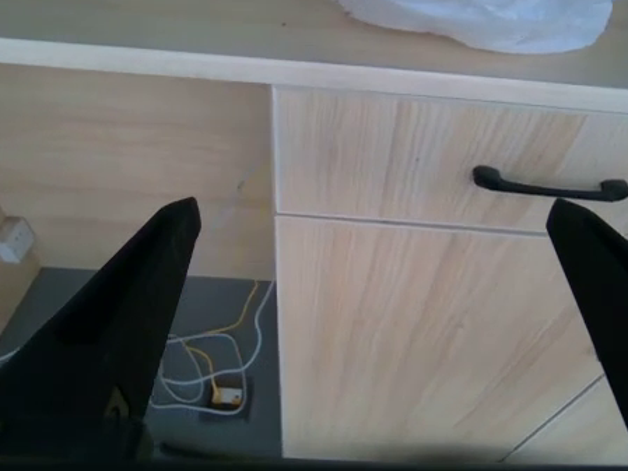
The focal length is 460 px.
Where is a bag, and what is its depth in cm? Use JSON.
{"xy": [514, 11], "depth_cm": 26.2}
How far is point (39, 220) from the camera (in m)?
1.092
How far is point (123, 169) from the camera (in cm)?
97.7
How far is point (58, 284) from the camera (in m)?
1.251
